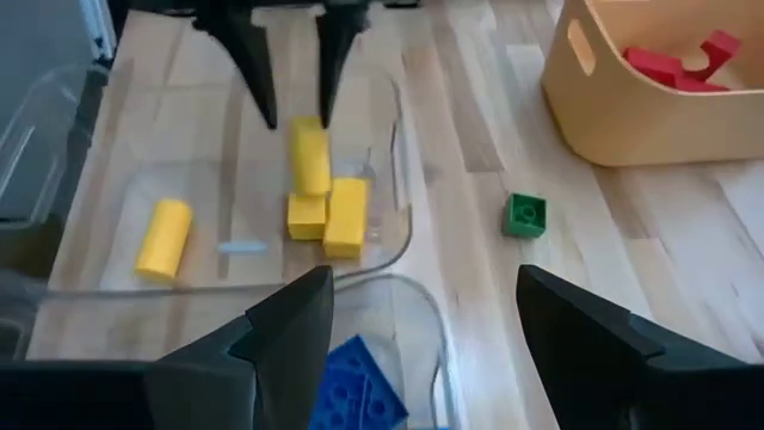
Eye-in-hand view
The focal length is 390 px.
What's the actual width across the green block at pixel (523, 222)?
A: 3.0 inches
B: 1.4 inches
B: 1.4 inches

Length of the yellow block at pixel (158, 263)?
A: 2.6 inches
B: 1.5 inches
A: 2.6 inches

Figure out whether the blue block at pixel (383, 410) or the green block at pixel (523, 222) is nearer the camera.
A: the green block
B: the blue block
B: the blue block

